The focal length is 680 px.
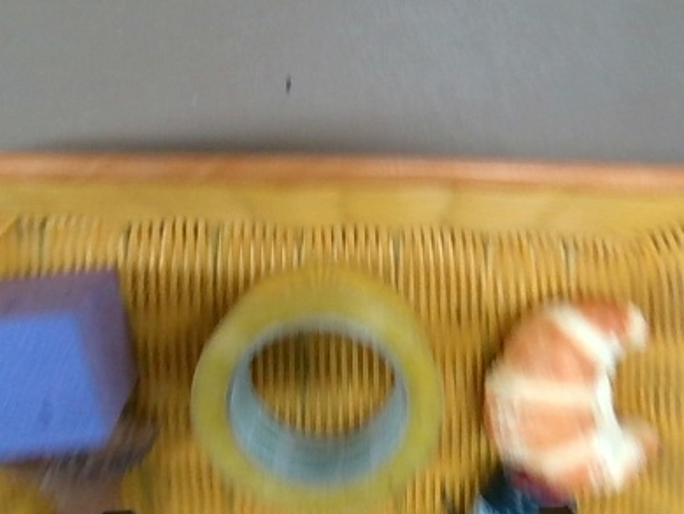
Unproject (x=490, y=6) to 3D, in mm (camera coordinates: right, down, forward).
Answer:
(66, -112, 301)

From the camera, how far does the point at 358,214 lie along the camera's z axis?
0.298m

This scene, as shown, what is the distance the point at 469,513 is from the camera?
0.337 metres

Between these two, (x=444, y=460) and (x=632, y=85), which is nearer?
(x=632, y=85)

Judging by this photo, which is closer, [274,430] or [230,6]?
[230,6]

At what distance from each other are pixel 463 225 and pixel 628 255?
0.262 feet

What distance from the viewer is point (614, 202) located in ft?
0.864

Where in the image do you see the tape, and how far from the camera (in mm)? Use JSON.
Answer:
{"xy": [320, 385], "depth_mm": 330}

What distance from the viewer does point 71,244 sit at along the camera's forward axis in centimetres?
31.6

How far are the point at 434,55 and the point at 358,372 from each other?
15.2 centimetres

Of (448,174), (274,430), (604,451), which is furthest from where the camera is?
(274,430)

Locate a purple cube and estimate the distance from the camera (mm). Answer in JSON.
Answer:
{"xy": [34, 364], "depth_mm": 265}

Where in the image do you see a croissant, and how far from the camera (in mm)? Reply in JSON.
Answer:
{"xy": [570, 395], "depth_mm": 292}

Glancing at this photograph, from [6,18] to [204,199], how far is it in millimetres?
123

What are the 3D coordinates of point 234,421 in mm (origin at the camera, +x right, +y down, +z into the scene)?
(-47, 73, 301)

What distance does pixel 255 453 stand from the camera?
0.306 meters

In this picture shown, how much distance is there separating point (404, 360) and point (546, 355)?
2.49 inches

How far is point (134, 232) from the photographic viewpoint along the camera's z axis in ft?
1.033

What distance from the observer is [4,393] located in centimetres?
26.8

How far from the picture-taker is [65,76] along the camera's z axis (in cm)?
31.2
